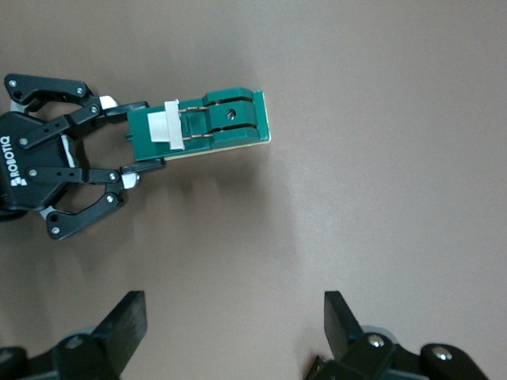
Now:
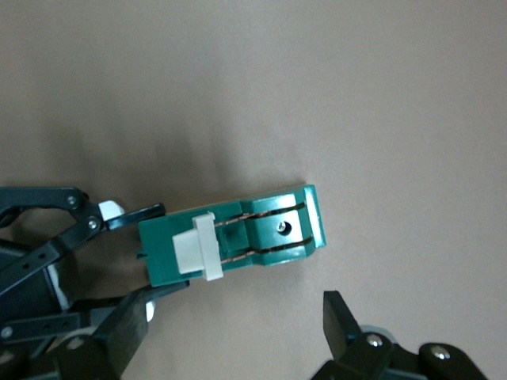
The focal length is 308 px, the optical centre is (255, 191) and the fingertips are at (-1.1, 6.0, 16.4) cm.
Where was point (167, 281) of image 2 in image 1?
[146, 156]
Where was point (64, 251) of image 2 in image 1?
[73, 125]
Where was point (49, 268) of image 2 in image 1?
[62, 137]
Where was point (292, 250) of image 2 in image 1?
[236, 131]
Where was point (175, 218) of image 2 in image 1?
[153, 108]
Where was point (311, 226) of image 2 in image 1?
[257, 121]
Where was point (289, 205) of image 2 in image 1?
[235, 95]
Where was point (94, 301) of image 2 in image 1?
[94, 168]
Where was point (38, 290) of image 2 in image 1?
[54, 150]
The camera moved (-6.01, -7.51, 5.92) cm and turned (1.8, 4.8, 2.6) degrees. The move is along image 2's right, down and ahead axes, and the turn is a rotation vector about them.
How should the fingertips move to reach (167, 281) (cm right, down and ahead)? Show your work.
Same point in image 1: (146, 156)
Lens distortion: small
Without the rotation = (146, 156) rotated by (-1.8, -4.8, -2.6) degrees = (115, 170)
Disparity in y = 170 - 281 = -111 px
Pixels from centre = 170 - 191 = -21 px
Depth = (focal length * move down - pixels from centre * move ahead) / disparity = (308 * (-7.51) - (-21) * 5.92) / (-111) = (-2313.08 - (-124.32)) / (-111) = -2188.76 / (-111) = 19.7 cm
Right of the camera = (x - centre x) * depth / focal length = (167 - 255) * 19.7 / 308 = -5.6 cm
Down from the camera = (y - centre y) * depth / focal length = (281 - 191) * 19.7 / 308 = 5.8 cm
Offset = (right, down, depth) - fingertips = (-5.6, 5.8, 19.7) - (-1.1, 6.0, 16.4) = (-4.5, -0.2, 3.3) cm
Between the fingers? no
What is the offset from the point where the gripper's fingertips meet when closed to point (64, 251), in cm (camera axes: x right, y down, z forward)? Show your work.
Same point in image 1: (73, 125)
Lens distortion: small
Without the rotation = (73, 125) rotated by (-1.8, -4.8, -2.6) degrees = (35, 141)
Disparity in y = 141 - 251 = -110 px
Pixels from centre = 141 - 191 = -50 px
Depth = (focal length * move down - pixels from centre * move ahead) / disparity = (308 * (-7.51) - (-50) * 5.92) / (-110) = (-2313.08 - (-296)) / (-110) = -2017.08 / (-110) = 18.3 cm
Right of the camera ≈ -11.5 cm
Down from the camera ≈ 3.6 cm
Offset = (right, down, depth) - fingertips = (-11.5, 3.6, 18.3) - (-1.1, 6.0, 16.4) = (-10.4, -2.4, 1.9) cm
Between the fingers? no
